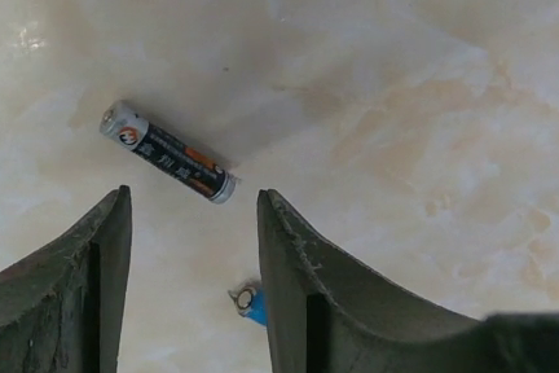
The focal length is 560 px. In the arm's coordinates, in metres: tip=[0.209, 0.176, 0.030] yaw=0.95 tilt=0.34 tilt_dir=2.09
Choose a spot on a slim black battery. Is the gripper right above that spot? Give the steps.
Slim black battery: pixel (167, 152)
Where the gripper would land: (187, 174)
Offset right in the picture: about -0.005 m
Offset up in the picture: about 0.007 m
Picture right, in the arm's axes = (cos(yaw), sin(yaw)) = (cos(0.95), sin(0.95)) = (0.582, 0.813)
Picture up, in the arm's axes = (-sin(yaw), cos(yaw)) = (-0.813, 0.582)
Move = offset right * picture right + offset up * picture up = -0.005 * (0.582, 0.813) + 0.007 * (-0.813, 0.582) = (-0.009, 0.000) m
Target = tip + move = (0.209, 0.176) + (-0.009, 0.000) = (0.200, 0.176) m
Distance to move = sqrt((-0.009)^2 + 0.000^2) = 0.009 m
Lined up (within 0.02 m)? 0.009 < 0.02, so yes
